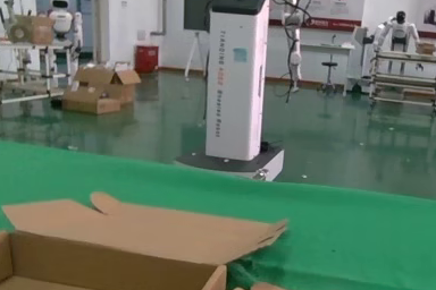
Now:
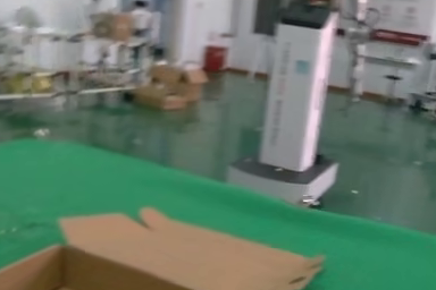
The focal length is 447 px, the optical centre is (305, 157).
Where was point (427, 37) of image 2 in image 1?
[358, 23]
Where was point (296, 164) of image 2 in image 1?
[243, 153]
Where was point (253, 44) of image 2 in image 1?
[185, 41]
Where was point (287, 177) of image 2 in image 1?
[235, 167]
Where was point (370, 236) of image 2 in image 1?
[329, 199]
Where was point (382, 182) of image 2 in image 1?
[329, 166]
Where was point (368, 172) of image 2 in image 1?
[314, 157]
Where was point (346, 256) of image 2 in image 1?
[309, 219]
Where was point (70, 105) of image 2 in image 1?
out of view
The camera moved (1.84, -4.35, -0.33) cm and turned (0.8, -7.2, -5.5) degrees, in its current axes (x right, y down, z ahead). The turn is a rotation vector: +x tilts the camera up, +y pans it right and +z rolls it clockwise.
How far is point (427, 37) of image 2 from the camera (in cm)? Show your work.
In image 1: (358, 23)
Lens distortion: small
Corrected for the turn = (358, 23) rotated by (-0.8, 7.2, 5.5) degrees = (428, 35)
Shift in y = 35 − 37 = -2 px, too small to triangulate
Depth by eye ≈ 642.3 cm
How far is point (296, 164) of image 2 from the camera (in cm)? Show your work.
In image 1: (243, 153)
Lens distortion: small
Corrected for the turn = (243, 153) rotated by (-0.8, 7.2, 5.5) degrees = (300, 156)
Shift in y = 156 − 164 = -8 px, too small to triangulate
Depth by eye ≈ 262.7 cm
